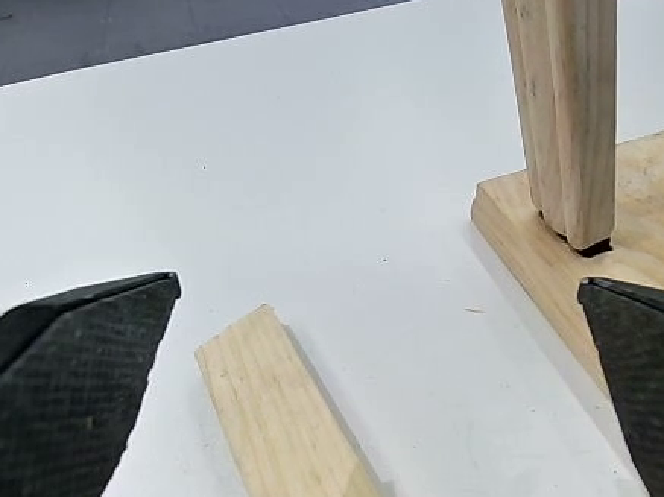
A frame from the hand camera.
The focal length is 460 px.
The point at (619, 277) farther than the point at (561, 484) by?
0.03m
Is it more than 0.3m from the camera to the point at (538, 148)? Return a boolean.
false
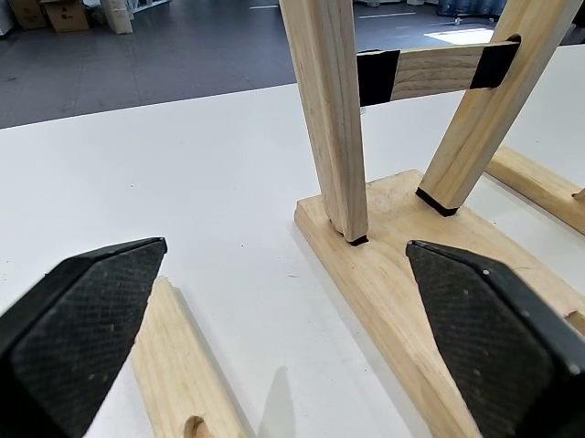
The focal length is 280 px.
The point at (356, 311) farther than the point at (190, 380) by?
0.05m
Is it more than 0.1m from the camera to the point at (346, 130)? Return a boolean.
true
